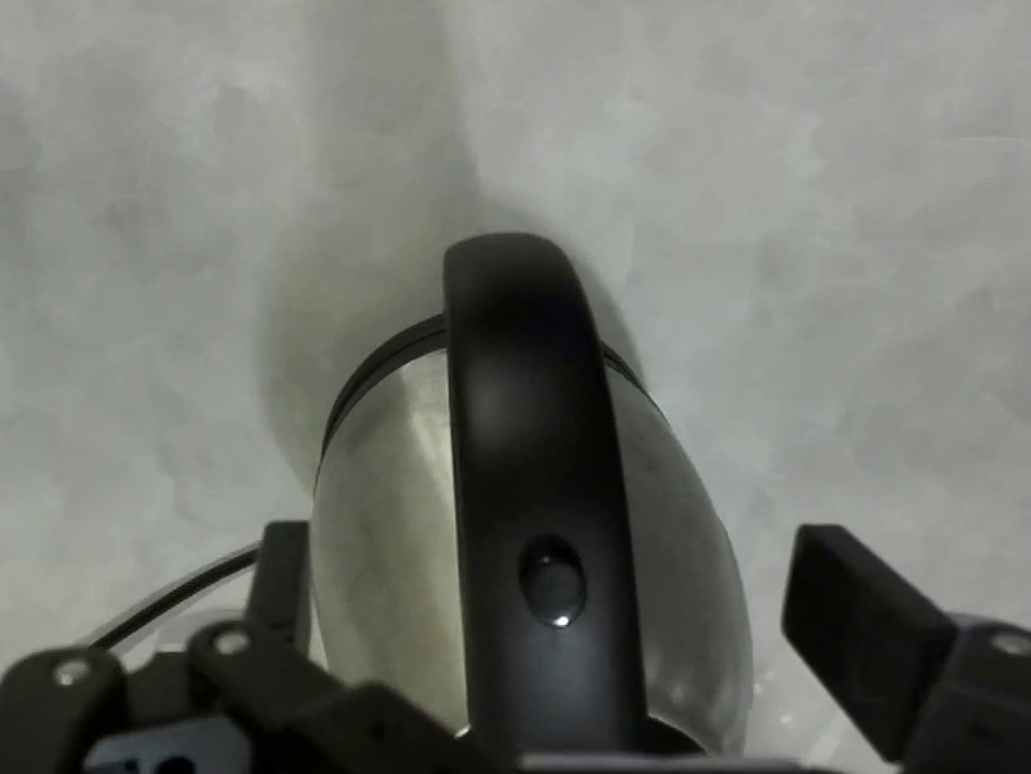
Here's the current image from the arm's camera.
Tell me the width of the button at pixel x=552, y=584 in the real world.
1.4 centimetres.
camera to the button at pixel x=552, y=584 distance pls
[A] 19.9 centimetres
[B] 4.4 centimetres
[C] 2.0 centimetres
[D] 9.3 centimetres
A
